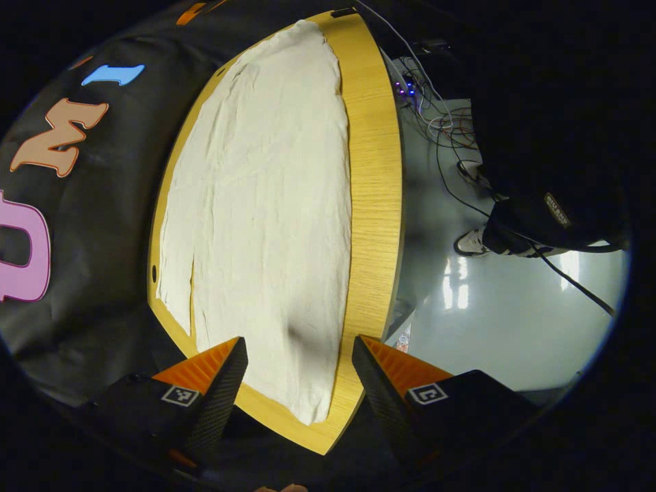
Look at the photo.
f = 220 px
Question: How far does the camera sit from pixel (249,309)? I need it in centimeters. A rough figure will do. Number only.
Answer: 20

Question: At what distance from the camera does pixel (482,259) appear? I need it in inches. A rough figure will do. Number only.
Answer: 29

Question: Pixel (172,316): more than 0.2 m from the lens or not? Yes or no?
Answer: yes

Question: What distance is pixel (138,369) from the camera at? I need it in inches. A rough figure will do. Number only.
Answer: 15

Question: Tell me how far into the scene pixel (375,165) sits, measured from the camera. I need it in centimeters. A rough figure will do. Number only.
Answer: 14

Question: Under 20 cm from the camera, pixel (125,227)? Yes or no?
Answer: no

